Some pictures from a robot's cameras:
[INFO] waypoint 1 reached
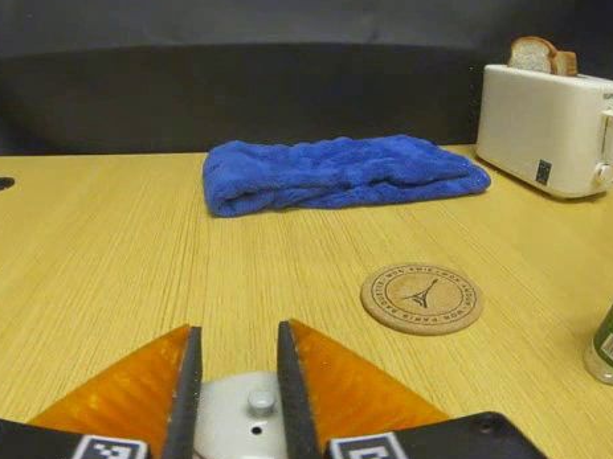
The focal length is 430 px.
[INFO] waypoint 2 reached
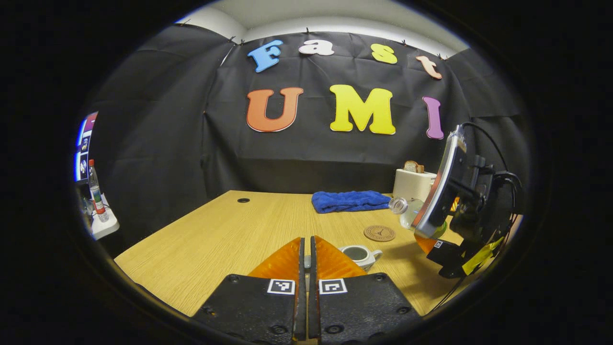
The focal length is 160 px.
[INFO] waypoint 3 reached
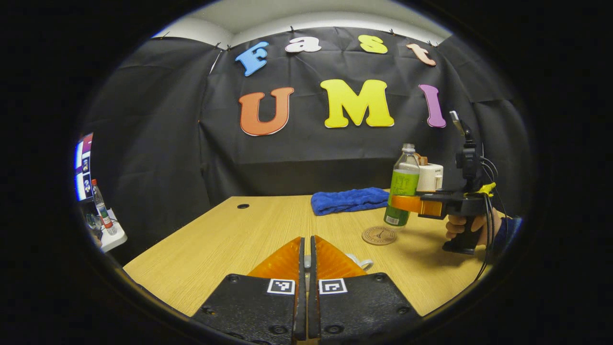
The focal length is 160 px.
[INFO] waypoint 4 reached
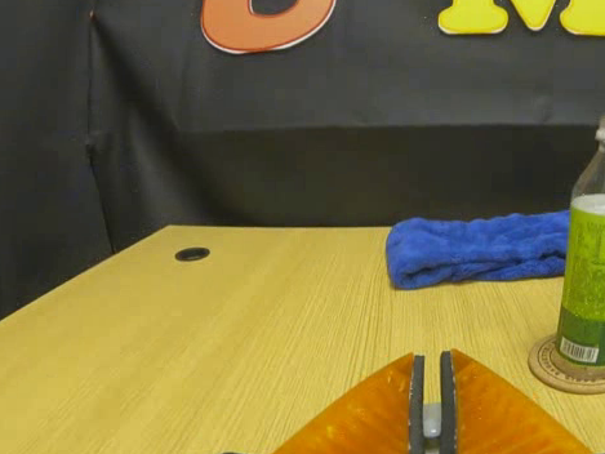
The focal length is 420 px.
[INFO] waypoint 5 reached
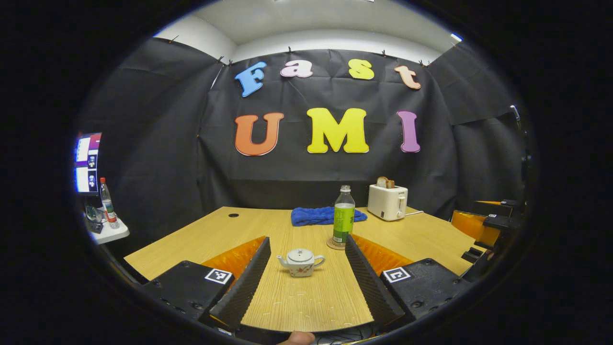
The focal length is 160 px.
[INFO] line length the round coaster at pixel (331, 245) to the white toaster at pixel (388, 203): 12.3 inches
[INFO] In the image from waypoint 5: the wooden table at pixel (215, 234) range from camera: 17.3 inches
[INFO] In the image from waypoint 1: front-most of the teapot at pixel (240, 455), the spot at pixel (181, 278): the teapot at pixel (240, 455)
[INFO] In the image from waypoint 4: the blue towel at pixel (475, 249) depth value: 16.4 inches
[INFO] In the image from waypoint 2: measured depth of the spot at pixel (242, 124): 27.3 inches
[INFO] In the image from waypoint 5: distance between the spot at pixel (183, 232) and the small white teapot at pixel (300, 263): 18.5 inches
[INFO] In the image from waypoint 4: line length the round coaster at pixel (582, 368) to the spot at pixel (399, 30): 22.3 inches
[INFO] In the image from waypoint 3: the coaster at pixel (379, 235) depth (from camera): 12.4 inches
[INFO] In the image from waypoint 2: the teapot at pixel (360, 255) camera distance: 8.1 inches
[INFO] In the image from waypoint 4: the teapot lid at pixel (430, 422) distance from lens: 4.0 inches
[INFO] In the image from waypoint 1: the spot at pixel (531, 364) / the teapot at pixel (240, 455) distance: 7.7 inches
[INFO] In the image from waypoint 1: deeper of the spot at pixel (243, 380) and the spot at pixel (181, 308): the spot at pixel (181, 308)
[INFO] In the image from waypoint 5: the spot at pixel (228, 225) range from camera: 21.0 inches
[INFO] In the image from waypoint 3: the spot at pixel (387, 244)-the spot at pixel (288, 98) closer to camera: the spot at pixel (387, 244)
